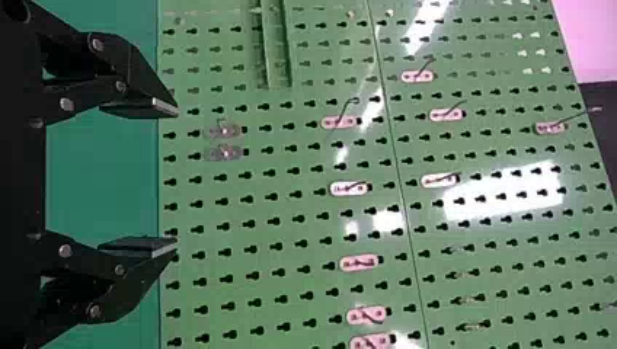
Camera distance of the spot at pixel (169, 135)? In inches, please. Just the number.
25.4
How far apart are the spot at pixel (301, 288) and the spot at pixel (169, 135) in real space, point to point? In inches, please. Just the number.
16.0
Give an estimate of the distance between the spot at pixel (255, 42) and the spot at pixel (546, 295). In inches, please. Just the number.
31.9
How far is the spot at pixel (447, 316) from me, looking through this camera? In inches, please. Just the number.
23.7
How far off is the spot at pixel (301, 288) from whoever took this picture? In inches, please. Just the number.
23.2
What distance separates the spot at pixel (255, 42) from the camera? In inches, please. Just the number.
27.6
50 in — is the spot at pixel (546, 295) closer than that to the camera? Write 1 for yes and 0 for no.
1
